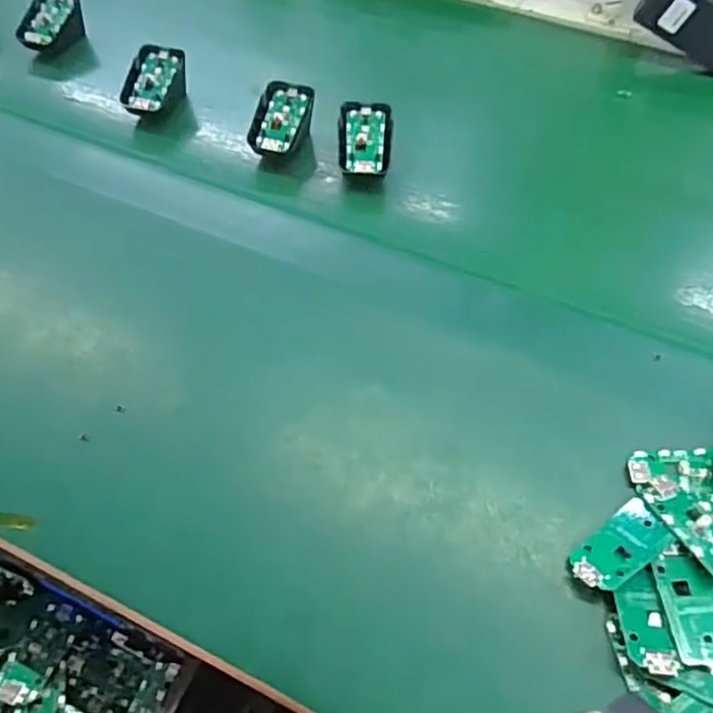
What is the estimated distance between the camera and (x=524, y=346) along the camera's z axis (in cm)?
42.8

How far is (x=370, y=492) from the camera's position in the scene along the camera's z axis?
380mm

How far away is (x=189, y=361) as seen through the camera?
42.9cm

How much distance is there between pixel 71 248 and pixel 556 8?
1.906 ft

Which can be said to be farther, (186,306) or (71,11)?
(71,11)

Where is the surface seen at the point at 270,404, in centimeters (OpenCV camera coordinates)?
(-5.6, 3.1, 41.9)

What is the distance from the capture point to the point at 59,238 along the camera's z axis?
1.584 ft

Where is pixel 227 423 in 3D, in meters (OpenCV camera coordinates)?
(-0.083, 0.043, 0.412)

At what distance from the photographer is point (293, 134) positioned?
542mm

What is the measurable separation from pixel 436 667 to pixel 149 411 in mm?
226

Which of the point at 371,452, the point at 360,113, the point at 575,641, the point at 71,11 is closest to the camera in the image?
the point at 575,641

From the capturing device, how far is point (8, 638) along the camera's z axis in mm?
425

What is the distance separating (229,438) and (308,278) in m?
0.132

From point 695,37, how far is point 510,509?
1.735 ft

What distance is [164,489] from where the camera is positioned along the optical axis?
389 mm

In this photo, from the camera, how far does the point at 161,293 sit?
1.491 ft

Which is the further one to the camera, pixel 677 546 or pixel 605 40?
pixel 605 40

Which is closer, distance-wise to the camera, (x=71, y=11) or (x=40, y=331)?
(x=40, y=331)

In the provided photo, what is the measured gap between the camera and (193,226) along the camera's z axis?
49.1cm

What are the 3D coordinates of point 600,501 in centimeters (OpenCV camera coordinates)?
(14.0, 8.3, 37.0)

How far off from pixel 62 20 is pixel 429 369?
0.529 m

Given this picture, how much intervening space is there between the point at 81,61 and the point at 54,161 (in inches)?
7.47

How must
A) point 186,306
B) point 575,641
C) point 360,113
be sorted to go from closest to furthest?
1. point 575,641
2. point 186,306
3. point 360,113
